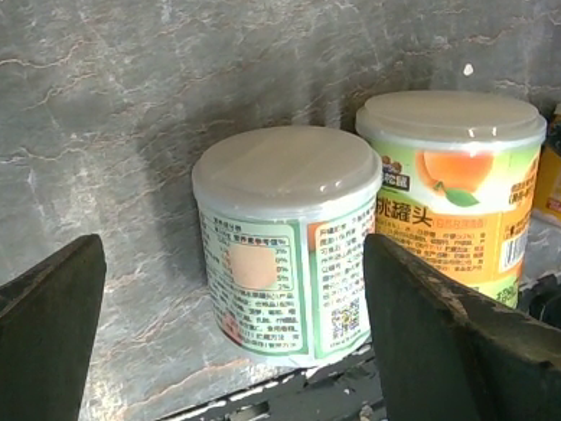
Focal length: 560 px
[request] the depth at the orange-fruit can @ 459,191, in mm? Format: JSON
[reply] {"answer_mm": 218}
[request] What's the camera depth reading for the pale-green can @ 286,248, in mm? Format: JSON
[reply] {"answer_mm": 184}
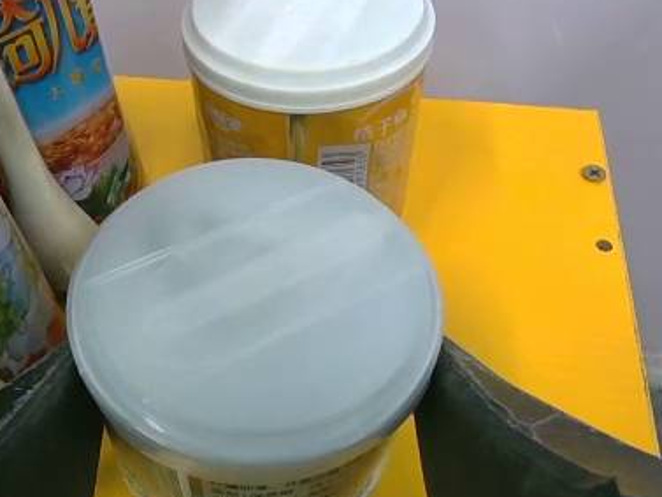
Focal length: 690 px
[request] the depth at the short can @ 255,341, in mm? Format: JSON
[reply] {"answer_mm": 114}
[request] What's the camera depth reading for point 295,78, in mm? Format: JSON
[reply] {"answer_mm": 162}
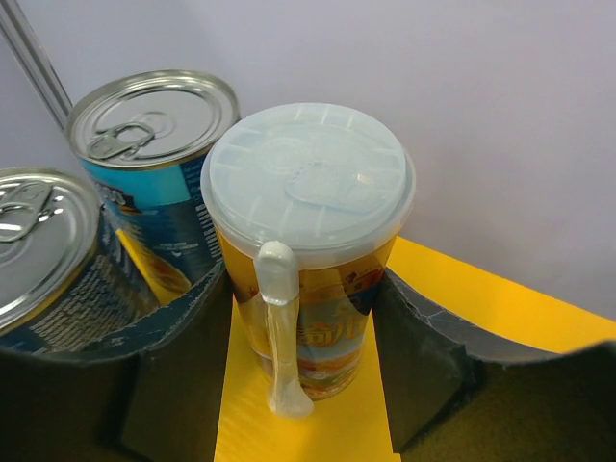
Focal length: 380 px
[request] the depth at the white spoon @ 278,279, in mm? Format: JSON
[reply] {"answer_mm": 100}
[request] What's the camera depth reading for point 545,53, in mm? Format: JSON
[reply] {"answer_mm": 251}
